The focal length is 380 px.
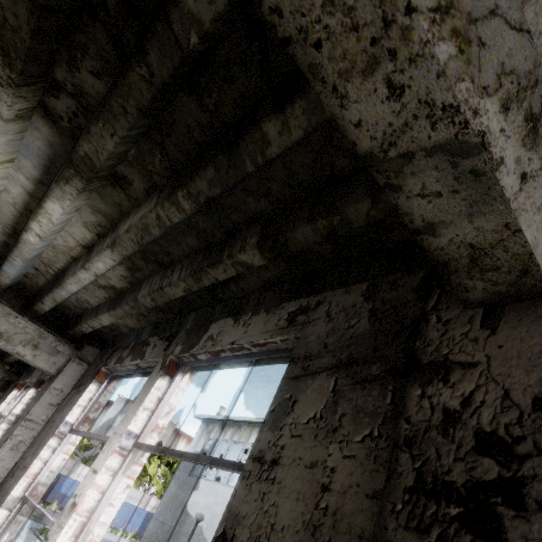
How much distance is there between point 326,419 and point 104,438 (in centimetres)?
290

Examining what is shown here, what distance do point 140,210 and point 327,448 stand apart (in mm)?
2079

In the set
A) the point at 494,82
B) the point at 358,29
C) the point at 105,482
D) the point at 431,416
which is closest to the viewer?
the point at 358,29

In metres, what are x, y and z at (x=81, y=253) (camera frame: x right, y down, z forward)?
(-1.81, -0.14, 3.91)

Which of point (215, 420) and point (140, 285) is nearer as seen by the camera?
point (140, 285)

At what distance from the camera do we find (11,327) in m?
5.25

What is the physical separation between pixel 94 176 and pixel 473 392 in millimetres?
2510

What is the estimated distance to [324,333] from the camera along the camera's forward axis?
2.18 meters

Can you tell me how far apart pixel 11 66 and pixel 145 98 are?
2.57ft

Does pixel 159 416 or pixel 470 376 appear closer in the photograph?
pixel 470 376

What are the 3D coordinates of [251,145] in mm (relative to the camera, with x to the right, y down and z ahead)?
(-82, -581, 1885)

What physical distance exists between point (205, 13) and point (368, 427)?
172 cm

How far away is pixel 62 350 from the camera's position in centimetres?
550

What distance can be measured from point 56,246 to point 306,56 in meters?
3.80

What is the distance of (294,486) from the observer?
1557 mm

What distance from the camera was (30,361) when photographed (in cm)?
535

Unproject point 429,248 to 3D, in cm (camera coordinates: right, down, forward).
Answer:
(49, -6, 115)

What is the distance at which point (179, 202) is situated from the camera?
2.43 m

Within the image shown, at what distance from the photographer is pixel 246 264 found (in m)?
2.62

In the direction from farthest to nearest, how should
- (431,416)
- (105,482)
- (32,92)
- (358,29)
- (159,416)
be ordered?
1. (159,416)
2. (105,482)
3. (32,92)
4. (431,416)
5. (358,29)

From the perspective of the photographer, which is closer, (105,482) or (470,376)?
(470,376)

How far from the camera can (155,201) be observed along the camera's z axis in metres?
2.62

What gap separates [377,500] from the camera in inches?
49.4
